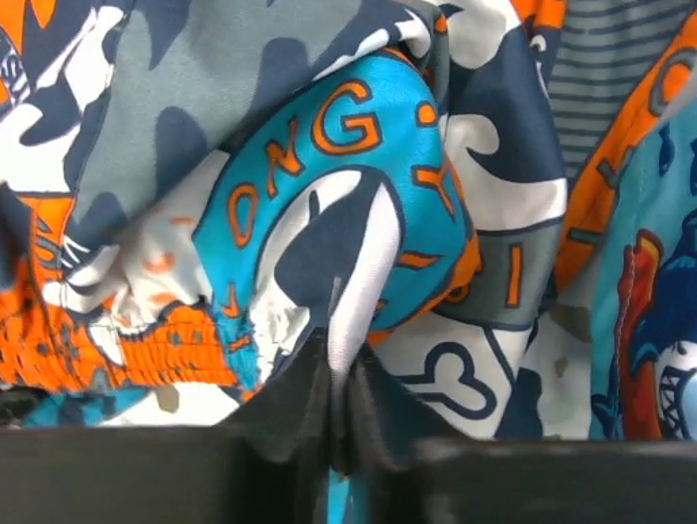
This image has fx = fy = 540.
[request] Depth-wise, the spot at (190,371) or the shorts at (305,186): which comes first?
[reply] Pretty sure it's the shorts at (305,186).
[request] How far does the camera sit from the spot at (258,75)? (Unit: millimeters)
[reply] The depth is 131 millimeters.
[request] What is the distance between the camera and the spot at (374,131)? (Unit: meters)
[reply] I'd estimate 0.130 meters.
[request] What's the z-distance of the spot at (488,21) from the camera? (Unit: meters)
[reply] About 0.150 meters.
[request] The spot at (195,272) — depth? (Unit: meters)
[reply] It's roughly 0.176 meters from the lens.
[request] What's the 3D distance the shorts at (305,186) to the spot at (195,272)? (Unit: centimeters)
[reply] It's about 5.9 centimeters.
